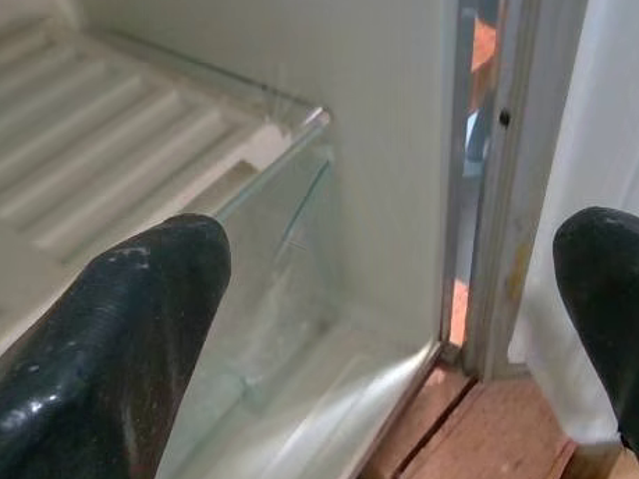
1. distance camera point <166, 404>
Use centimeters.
Close to 7.9 centimetres.
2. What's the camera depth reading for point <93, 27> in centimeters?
45.3 centimetres.
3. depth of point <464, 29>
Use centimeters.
The depth is 27.0 centimetres.
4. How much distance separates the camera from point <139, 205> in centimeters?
29.5 centimetres or so.
